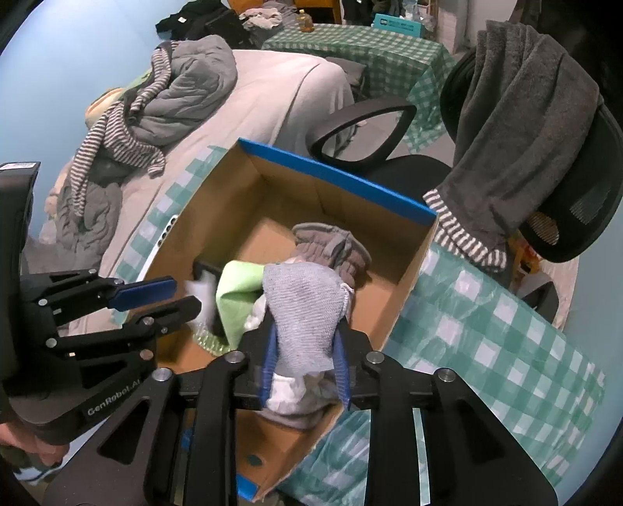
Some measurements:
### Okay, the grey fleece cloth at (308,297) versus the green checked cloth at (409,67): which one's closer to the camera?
The grey fleece cloth

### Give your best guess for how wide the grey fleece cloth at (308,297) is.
3.0 cm

